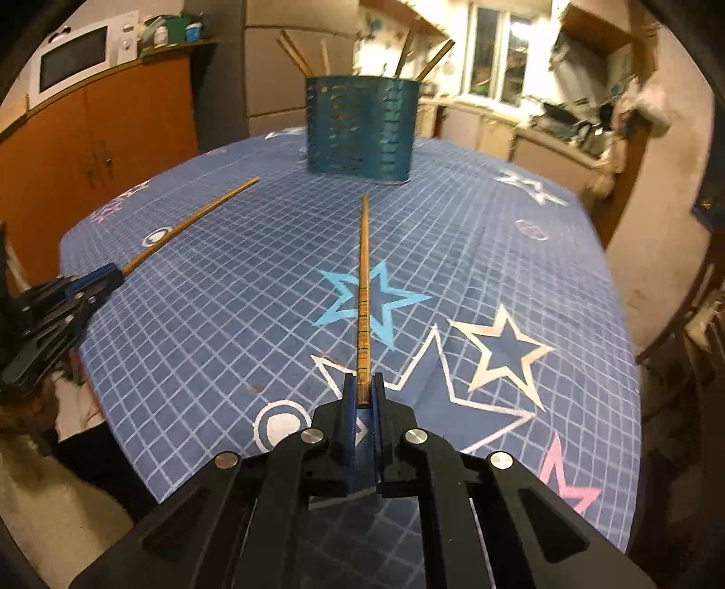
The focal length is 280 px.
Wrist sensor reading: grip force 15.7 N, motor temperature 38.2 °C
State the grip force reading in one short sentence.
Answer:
The grip force is 15.7 N.
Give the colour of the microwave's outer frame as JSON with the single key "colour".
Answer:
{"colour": "white"}
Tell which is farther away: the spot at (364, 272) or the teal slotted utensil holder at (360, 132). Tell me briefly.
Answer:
The teal slotted utensil holder is farther.
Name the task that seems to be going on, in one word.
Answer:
Sorting
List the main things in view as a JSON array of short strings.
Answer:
["robot gripper", "second gripper at the left edge", "wooden sticks", "slotted container", "table with a star-patterned cloth", "microwave", "cabinets", "window"]
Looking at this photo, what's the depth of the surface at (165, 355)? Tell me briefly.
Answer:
It's roughly 13.5 cm from the lens.
